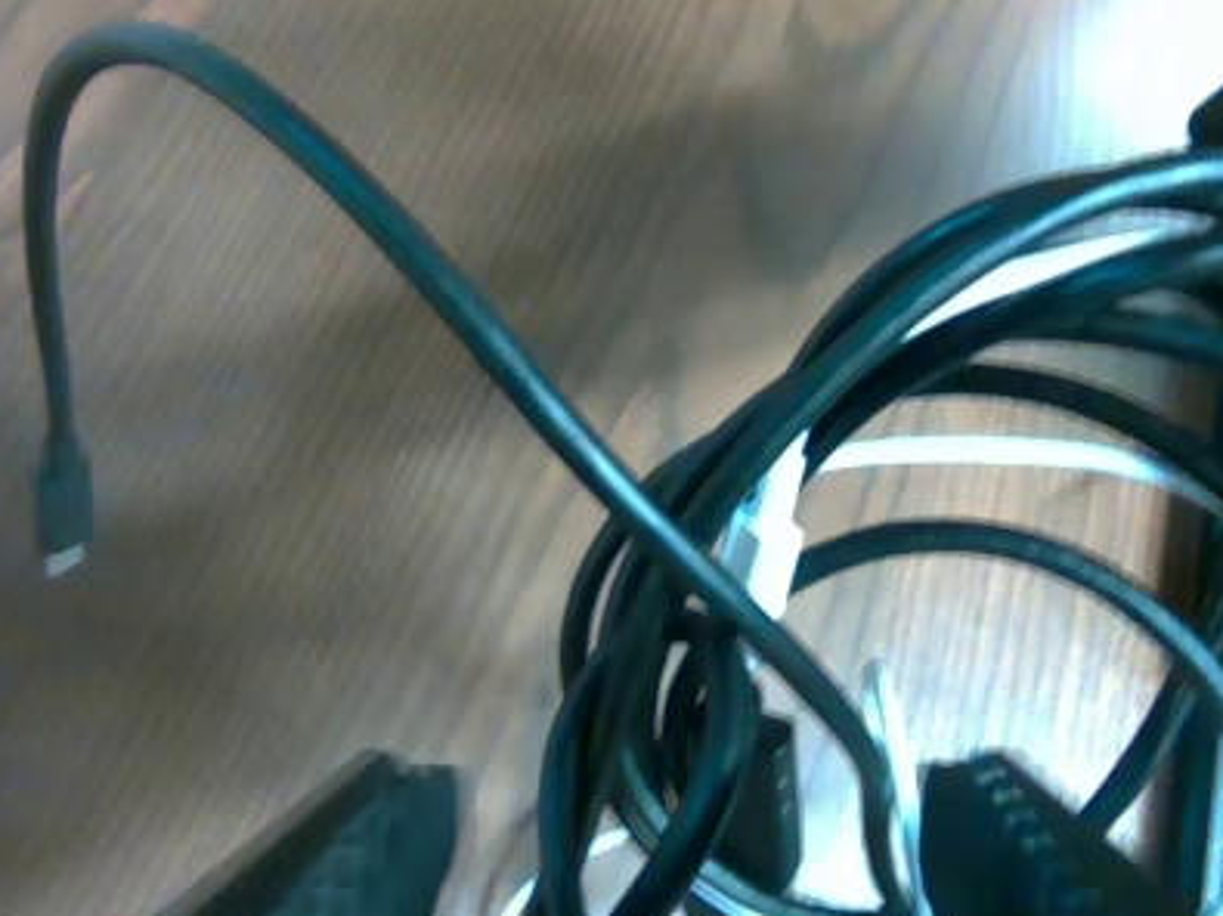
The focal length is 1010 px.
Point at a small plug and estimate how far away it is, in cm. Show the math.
Location: (63, 496)
Opposite edges: (63, 444), (63, 570)
Apparent span = 570 - 444 = 126 px
Real span ≈ 3.5 cm
Depth = focal length * real span / apparent span = 1010 * 3.5 / 126 = 28.1 cm
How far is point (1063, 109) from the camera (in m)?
0.42
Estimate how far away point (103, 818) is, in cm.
24.6
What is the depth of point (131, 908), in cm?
24.2
